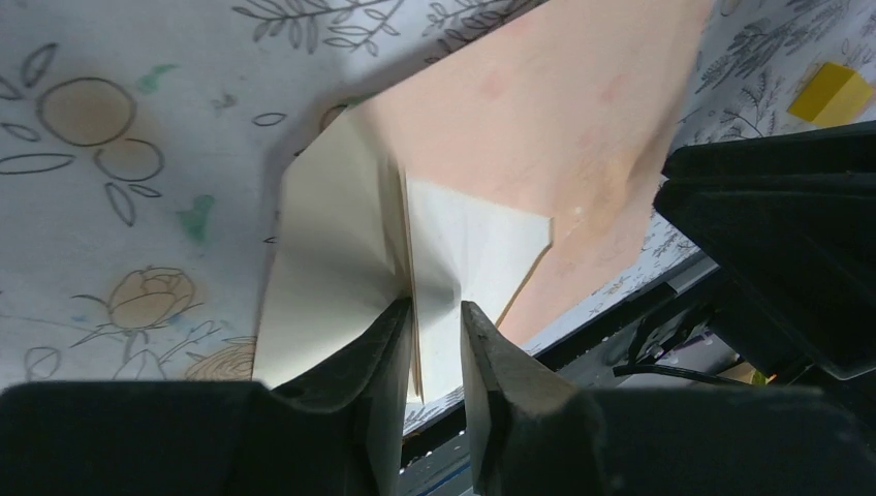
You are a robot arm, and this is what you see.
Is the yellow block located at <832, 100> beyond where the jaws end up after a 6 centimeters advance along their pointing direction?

Yes

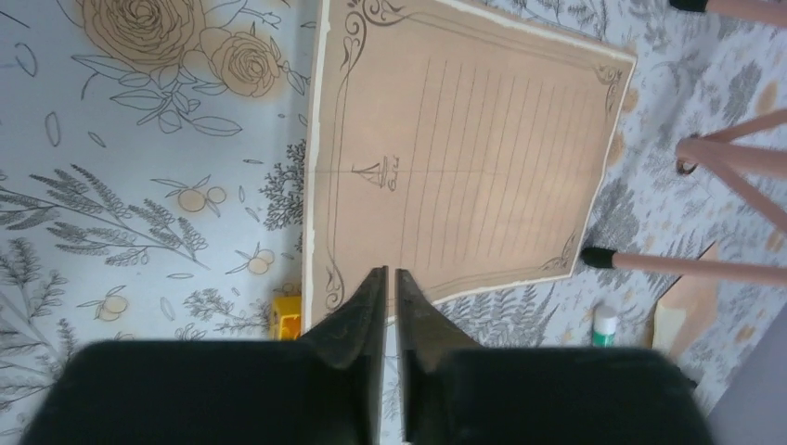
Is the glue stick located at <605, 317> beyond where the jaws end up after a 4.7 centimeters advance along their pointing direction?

Yes

